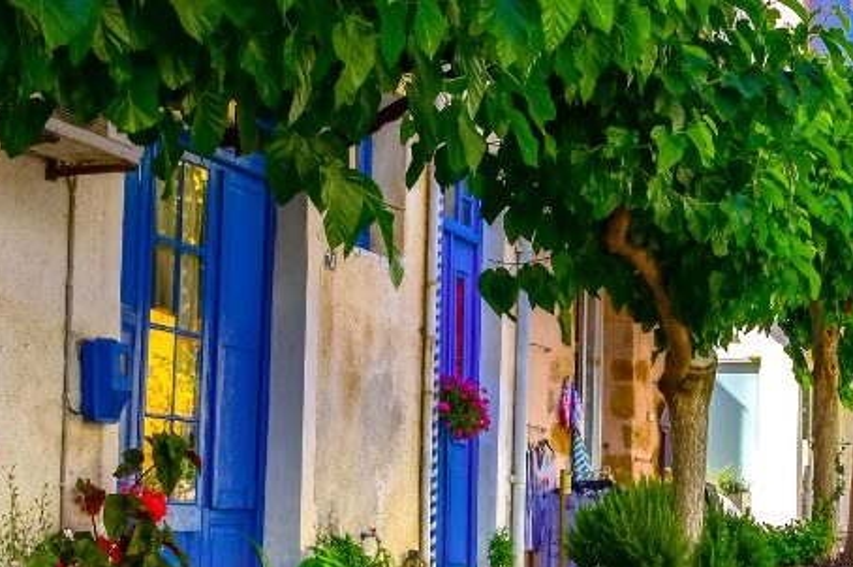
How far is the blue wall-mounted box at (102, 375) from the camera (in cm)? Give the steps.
Edge pixels: (105, 337), (105, 423)
Actual size ≈ 32.6 cm
Apparent size = 423 - 337 = 86 px
Focal length ≈ 2060 px
Depth = focal length · actual size / apparent size = 2060 · 32.6 / 86 = 780.9 cm
